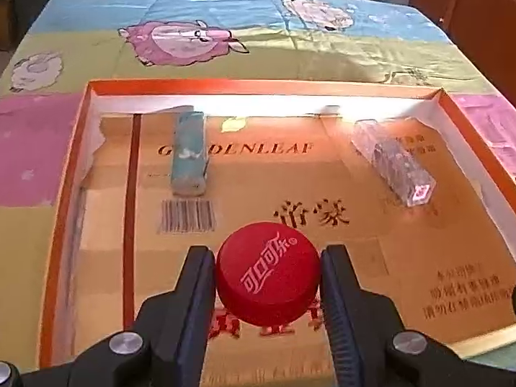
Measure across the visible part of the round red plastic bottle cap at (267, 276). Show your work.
Actual size ≈ 3.3 cm
Edge pixels: (267, 221), (267, 334)
Size in pixels = 334 − 221 = 113 px
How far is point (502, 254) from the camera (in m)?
0.272
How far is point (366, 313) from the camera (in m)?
0.090
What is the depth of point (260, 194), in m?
0.282
